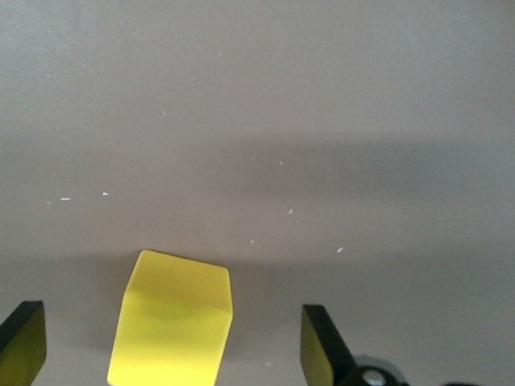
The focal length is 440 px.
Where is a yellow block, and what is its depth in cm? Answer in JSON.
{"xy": [172, 326], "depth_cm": 19.4}
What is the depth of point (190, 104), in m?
0.22
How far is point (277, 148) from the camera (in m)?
0.23
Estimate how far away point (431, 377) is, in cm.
25.3
